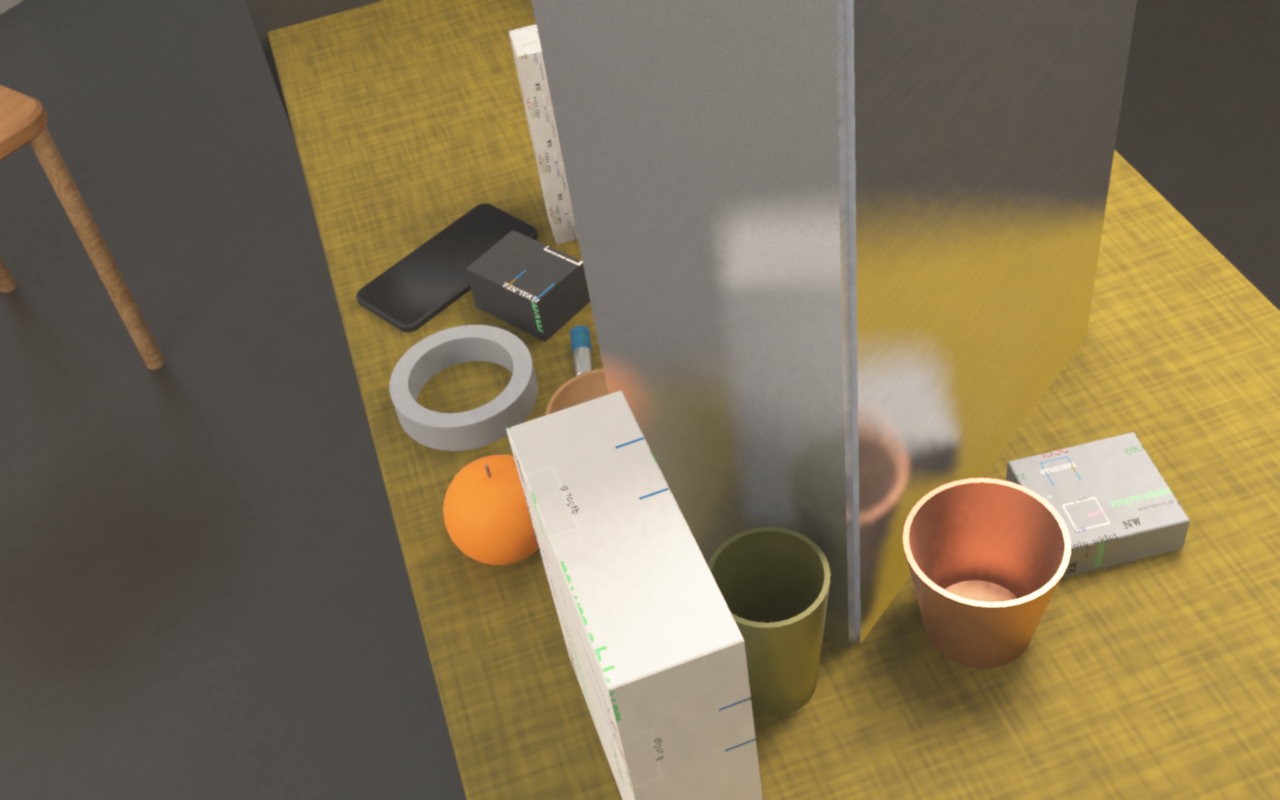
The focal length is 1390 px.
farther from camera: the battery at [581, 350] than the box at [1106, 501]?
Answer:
Yes.
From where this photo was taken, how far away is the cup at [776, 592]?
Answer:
The cup at [776, 592] appears at a camera distance of 788 mm.
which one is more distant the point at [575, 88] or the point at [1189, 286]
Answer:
Of the point at [575, 88] and the point at [1189, 286], the one with the larger depth is the point at [1189, 286].
